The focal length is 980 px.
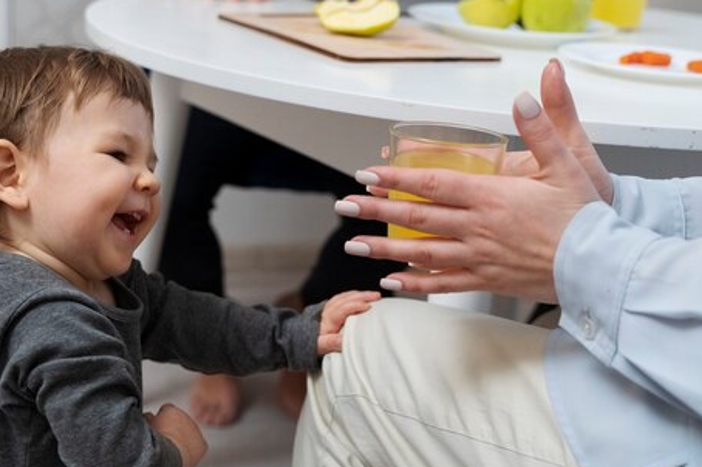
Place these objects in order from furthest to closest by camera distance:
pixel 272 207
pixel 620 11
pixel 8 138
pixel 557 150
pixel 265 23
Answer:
pixel 272 207
pixel 620 11
pixel 265 23
pixel 8 138
pixel 557 150

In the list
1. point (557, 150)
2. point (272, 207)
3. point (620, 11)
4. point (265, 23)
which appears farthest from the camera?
point (272, 207)

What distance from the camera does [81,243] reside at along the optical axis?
854 mm

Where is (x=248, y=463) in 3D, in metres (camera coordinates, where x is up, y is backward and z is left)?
(-0.38, -1.61, 0.17)

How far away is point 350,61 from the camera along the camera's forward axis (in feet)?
3.49

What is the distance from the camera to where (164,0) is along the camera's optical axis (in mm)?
1387

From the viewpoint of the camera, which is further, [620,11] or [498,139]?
[620,11]

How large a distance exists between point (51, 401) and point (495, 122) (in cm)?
45

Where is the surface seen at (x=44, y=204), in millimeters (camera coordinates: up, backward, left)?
(25, -848, 268)

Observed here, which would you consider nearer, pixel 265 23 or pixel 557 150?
pixel 557 150

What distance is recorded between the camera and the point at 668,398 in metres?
0.66

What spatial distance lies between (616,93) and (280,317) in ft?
1.39

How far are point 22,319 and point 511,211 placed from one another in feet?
1.35

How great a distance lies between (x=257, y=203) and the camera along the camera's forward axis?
236 centimetres

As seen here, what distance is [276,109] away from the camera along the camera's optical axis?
3.44 feet

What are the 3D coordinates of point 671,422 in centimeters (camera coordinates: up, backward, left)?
(-13, -69, -22)

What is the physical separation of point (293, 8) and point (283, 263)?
41.6 inches

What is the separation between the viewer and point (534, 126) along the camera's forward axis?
70 centimetres

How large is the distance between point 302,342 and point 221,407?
31.6 inches

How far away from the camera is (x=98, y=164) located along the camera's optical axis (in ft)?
2.76

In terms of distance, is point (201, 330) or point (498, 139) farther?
point (201, 330)

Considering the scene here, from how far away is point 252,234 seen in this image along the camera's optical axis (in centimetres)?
239

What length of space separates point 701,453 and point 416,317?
0.27 m
